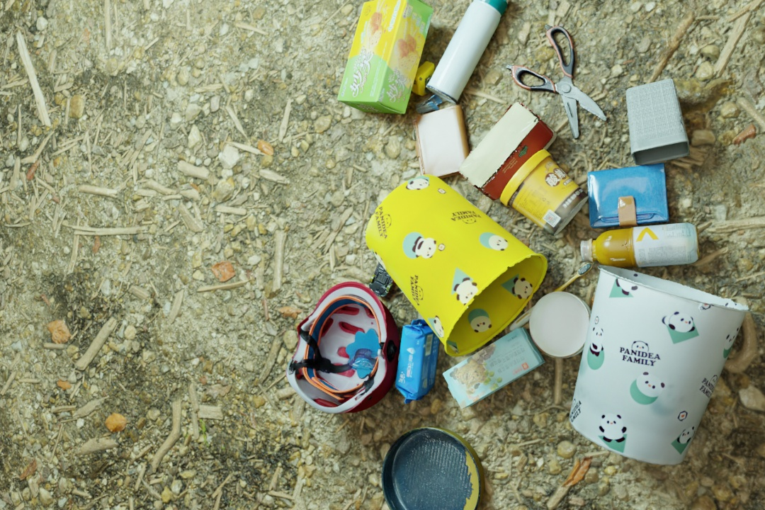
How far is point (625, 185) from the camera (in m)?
1.099
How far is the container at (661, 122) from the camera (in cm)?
108.6
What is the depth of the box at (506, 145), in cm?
116.9
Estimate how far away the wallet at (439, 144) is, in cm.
125.5
